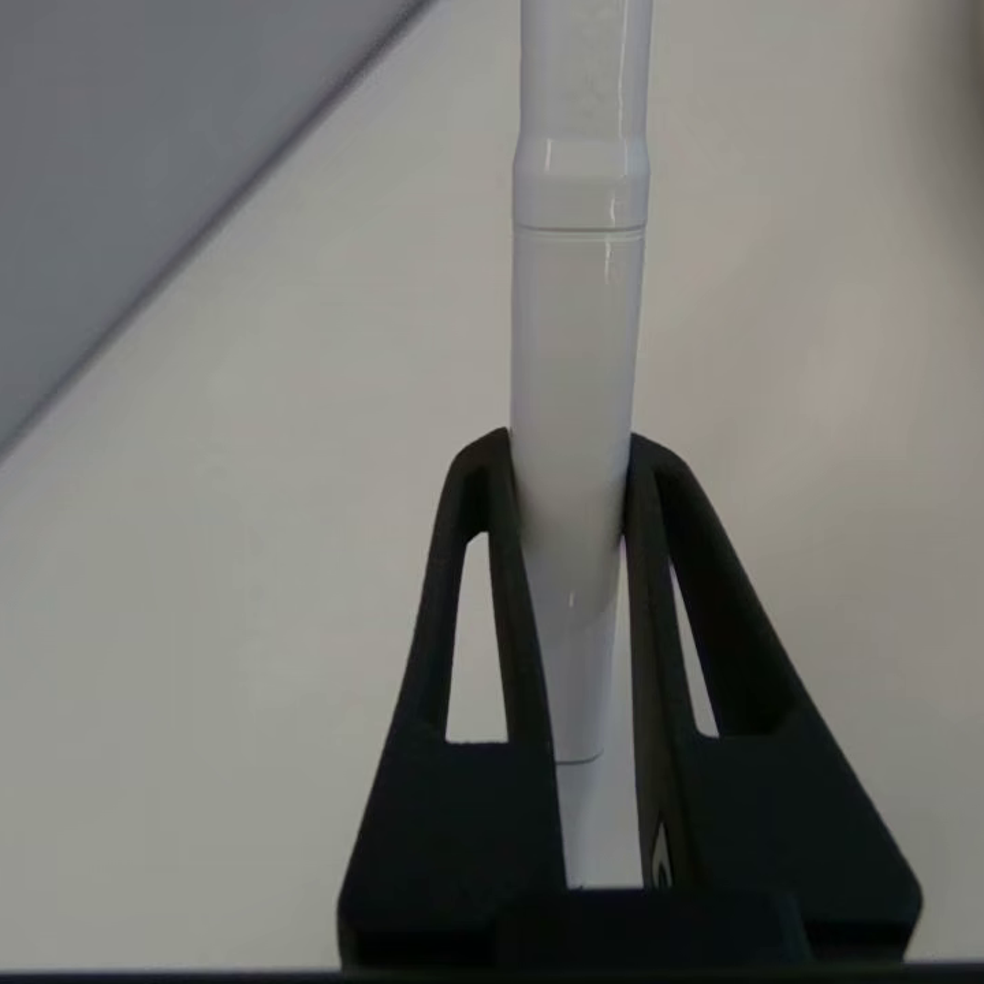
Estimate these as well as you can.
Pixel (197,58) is 2 in above the table.
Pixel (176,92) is 2 in above the table.
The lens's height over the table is 9 in.
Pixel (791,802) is 6 in above the table.
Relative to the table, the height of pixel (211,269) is 0 in.
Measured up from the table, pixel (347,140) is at 0 in.
